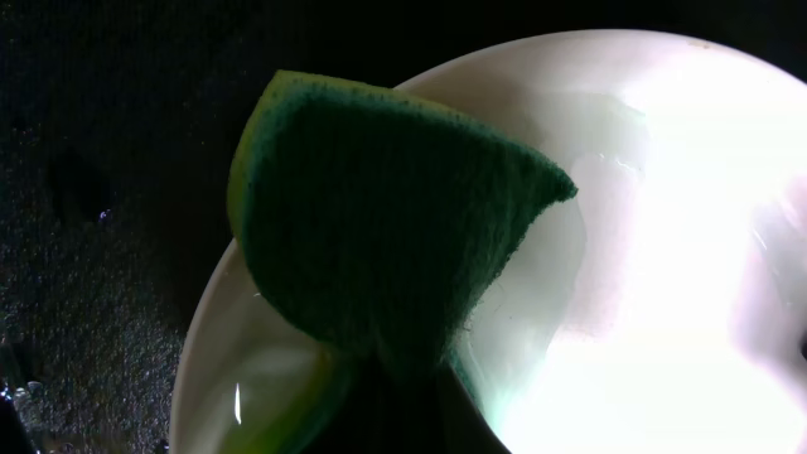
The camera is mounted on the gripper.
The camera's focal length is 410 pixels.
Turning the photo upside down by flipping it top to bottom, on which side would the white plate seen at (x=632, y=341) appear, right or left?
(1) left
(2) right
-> 2
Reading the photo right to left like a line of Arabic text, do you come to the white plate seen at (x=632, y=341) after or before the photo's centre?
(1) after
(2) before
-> 2
